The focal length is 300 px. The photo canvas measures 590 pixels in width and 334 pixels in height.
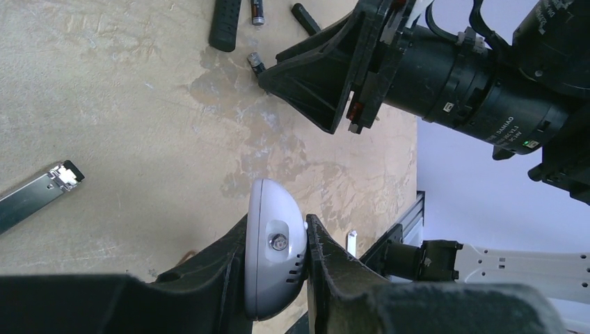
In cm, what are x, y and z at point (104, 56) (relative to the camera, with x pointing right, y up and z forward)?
(-11.5, 6.7, 17.5)

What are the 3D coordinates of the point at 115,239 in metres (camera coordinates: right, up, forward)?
(-0.116, -0.044, 0.186)

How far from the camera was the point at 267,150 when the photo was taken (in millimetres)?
296

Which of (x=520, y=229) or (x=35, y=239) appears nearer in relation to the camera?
(x=35, y=239)

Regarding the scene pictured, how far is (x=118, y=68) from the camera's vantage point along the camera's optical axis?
0.595 feet

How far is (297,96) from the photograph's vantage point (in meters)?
0.24

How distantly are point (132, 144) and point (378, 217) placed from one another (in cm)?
45.6

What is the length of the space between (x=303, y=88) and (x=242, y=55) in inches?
2.71

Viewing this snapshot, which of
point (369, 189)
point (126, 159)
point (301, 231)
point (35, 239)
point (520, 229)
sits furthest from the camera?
point (520, 229)

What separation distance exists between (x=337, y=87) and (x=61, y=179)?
0.585 feet

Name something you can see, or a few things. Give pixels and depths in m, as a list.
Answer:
- remote control (275, 277): 0.089 m

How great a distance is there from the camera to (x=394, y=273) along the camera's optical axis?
0.55 m

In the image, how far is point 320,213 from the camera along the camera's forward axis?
0.39 m

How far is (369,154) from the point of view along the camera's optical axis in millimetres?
499

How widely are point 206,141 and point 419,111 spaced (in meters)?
0.16

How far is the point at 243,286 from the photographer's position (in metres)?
0.09

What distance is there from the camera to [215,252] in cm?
9.1

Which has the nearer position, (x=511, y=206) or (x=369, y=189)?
(x=369, y=189)
